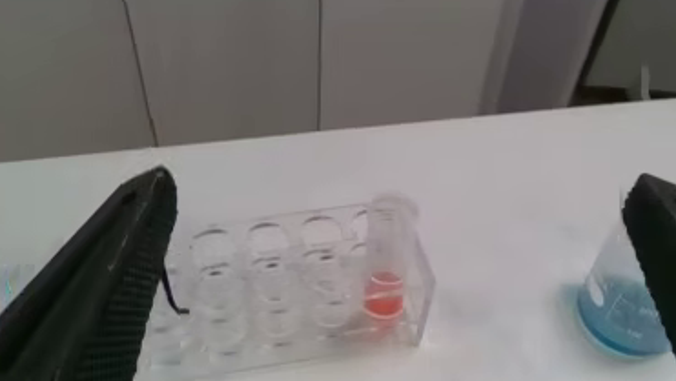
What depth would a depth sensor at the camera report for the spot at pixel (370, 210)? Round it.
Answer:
Roughly 37 cm
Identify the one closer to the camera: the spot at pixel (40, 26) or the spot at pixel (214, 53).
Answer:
The spot at pixel (40, 26)
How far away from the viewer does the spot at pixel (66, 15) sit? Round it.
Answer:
Roughly 112 cm
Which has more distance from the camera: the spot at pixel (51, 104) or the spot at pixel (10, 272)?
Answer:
The spot at pixel (51, 104)
